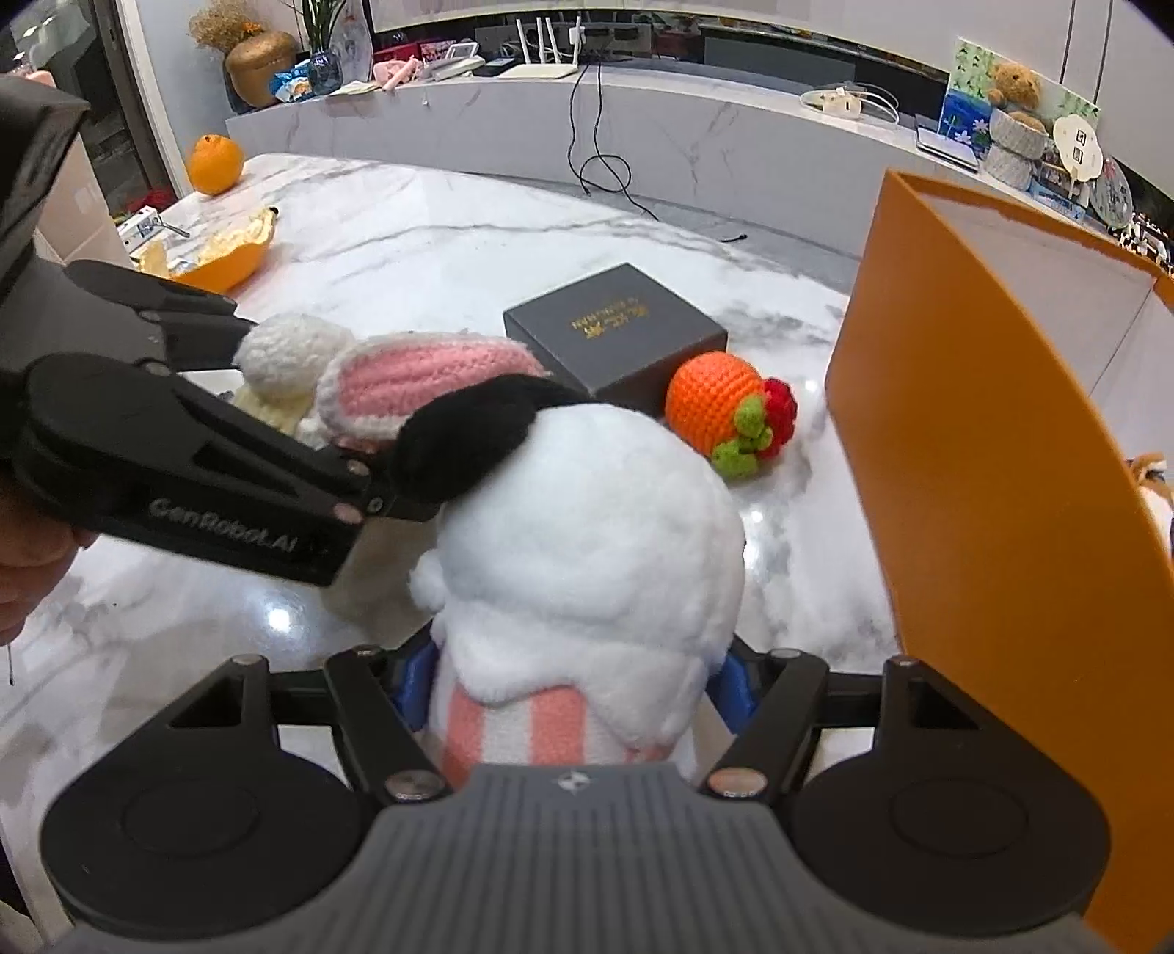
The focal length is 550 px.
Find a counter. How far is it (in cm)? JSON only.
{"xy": [455, 243], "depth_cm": 32.0}
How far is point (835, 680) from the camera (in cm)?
8.5
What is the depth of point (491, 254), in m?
0.306
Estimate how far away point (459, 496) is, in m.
0.101
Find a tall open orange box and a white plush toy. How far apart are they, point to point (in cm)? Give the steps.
Tall open orange box: pixel (982, 411), depth ≈ 11.0 cm
White plush toy: pixel (587, 542), depth ≈ 9.2 cm
Difference across the image ≈ 10.4 cm
Depth difference = 11.0 − 9.2 = 1.8 cm
Distance = √(difference across the image² + depth difference²) = √(10.4² + 1.8²) = 10.6 cm
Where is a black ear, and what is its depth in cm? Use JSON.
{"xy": [462, 440], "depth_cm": 9.5}
